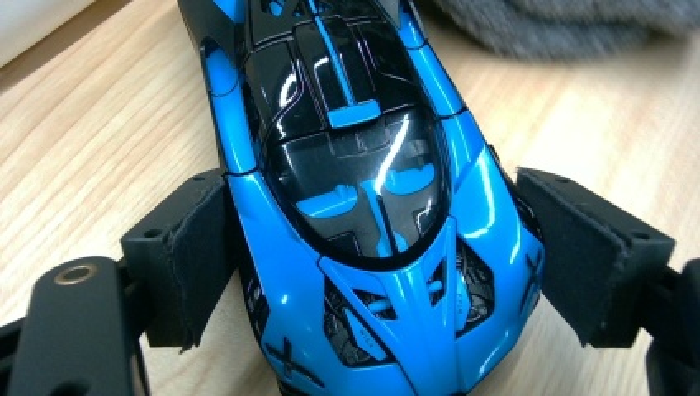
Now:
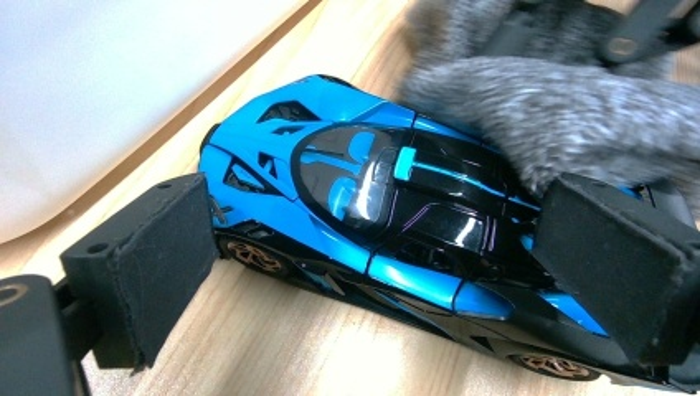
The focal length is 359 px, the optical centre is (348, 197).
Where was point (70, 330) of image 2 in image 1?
on the gripper
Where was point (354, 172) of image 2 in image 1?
moved
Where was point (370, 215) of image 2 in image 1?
moved
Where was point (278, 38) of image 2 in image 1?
out of view
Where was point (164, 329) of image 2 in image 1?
on the gripper
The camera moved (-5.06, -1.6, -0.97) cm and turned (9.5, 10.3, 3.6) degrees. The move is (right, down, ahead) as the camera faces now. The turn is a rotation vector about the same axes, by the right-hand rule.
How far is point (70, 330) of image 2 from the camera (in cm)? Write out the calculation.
Match in image 1: it moves with the camera, so can't triangulate
Estimated depth: about 5.0 cm
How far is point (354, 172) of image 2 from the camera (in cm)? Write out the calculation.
Match in image 1: it moved, so can't triangulate
Estimated depth: about 10.0 cm
